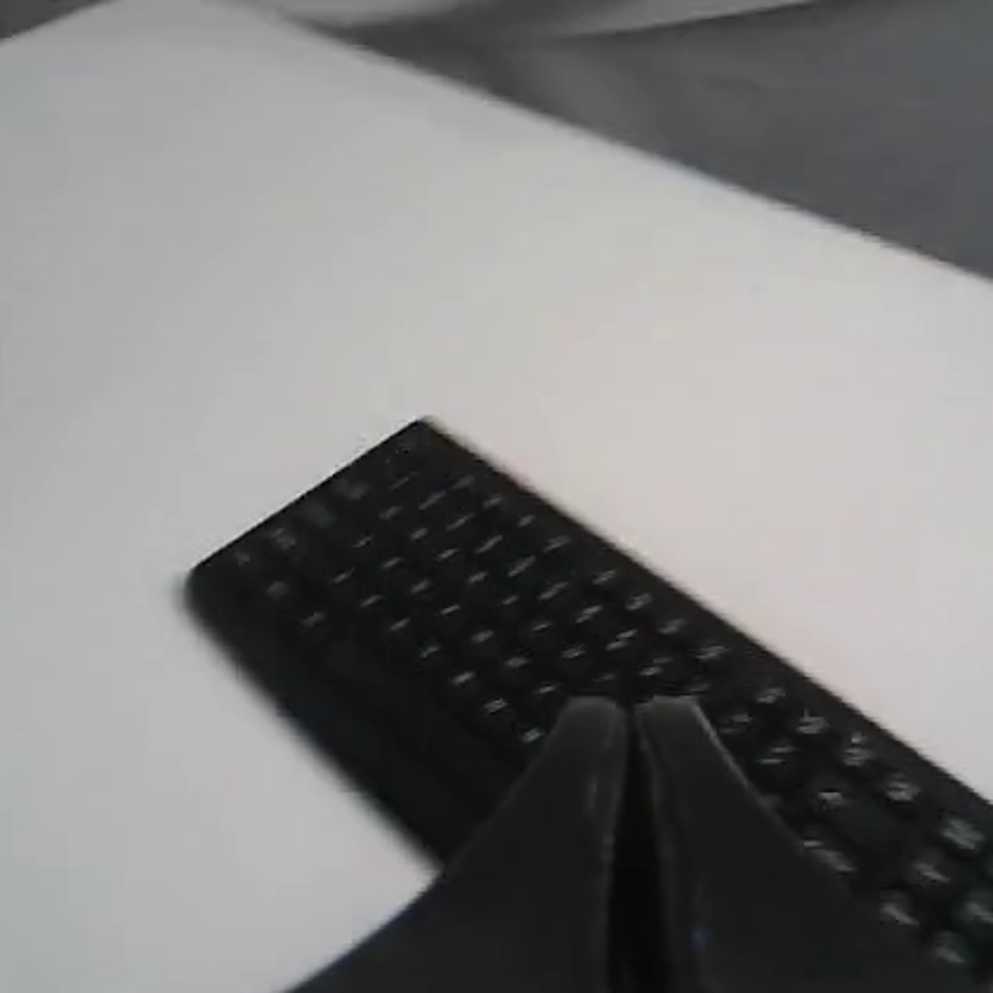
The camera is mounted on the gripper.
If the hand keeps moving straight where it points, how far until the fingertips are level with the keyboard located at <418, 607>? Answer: Approximately 328 millimeters.
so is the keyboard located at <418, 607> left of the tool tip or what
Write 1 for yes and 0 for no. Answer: 1
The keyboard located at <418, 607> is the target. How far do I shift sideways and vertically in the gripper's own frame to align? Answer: Left by 77 millimeters and down by 123 millimeters.
